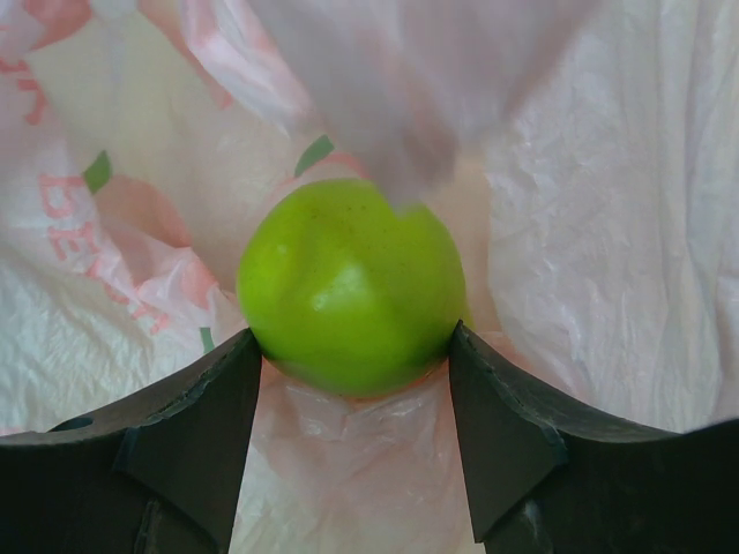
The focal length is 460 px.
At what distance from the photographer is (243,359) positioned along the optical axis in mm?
126

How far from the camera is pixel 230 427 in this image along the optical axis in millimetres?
114

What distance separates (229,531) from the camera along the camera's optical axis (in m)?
0.11

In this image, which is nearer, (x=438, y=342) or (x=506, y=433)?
(x=506, y=433)

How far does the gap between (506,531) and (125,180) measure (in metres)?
0.17

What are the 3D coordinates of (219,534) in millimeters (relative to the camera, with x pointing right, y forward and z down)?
(-35, 105, 59)

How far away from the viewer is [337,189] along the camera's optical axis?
0.422ft

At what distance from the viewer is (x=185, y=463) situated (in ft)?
0.28

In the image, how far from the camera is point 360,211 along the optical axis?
0.405 feet

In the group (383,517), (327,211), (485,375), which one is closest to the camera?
(485,375)

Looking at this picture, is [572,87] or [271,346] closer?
[271,346]

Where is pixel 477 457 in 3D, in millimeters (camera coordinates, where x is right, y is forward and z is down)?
(25, 109, 43)

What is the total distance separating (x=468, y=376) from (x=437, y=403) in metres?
0.04

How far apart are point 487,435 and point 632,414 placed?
0.07m

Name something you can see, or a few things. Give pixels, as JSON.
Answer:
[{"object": "bag", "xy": [601, 173]}]

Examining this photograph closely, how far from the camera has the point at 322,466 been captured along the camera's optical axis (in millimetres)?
152

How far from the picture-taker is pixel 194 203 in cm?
16.9

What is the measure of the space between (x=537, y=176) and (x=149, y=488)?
13.9 centimetres
